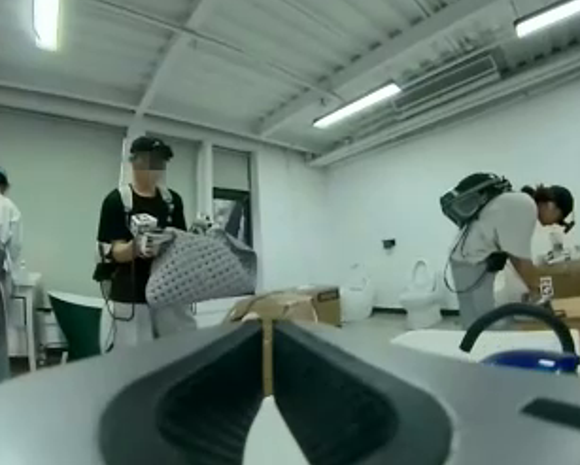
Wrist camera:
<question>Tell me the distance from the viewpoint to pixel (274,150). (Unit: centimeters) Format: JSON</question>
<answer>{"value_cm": 421.3}</answer>
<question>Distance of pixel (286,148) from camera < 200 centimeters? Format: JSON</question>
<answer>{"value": false}</answer>
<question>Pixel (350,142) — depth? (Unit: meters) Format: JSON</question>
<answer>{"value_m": 4.080}</answer>
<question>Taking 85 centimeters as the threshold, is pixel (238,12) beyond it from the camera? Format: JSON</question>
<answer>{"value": true}</answer>
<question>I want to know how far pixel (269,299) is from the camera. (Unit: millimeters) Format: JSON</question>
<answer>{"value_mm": 2036}</answer>
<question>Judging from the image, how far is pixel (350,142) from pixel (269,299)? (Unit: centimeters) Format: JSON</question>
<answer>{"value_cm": 293.2}</answer>
